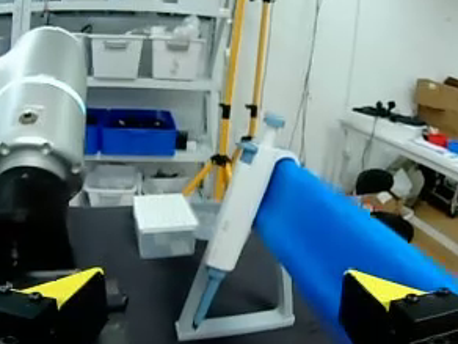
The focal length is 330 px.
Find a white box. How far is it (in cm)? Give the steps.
Location: (165, 219)
Edges: (136, 228), (196, 222)
Apparent span = √((196 − 136)² + (228 − 222)²) = 60 px
True span ≈ 10.3 cm
Depth = focal length × true span ÷ apparent span = 330 × 10.3 ÷ 60 = 56.7 cm
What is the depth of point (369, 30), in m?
2.60
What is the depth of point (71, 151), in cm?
24.0
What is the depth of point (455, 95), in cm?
264.8
